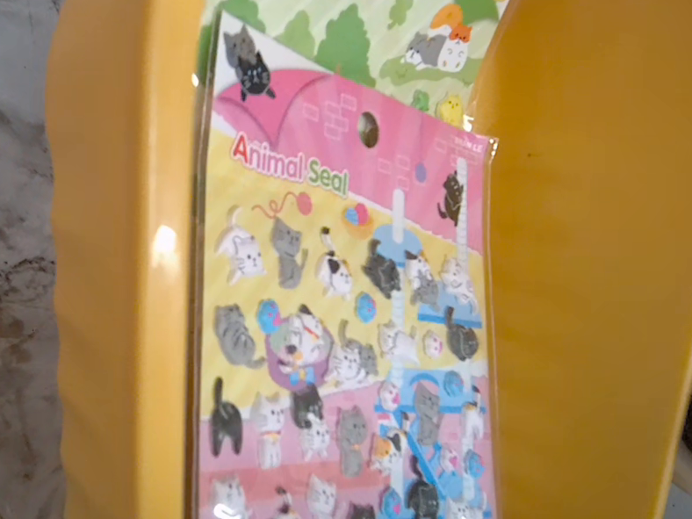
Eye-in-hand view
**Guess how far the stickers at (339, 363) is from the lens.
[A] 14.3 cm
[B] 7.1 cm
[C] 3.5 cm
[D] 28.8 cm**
A

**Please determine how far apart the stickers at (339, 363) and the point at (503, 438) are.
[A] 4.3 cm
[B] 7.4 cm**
B

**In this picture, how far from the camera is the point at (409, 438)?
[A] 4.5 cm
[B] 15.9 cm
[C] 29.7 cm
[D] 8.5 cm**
B

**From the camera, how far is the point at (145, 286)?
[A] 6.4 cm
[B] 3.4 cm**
A

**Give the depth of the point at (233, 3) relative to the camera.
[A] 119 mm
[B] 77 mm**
A

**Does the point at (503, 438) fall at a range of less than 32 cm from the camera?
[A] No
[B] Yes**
B

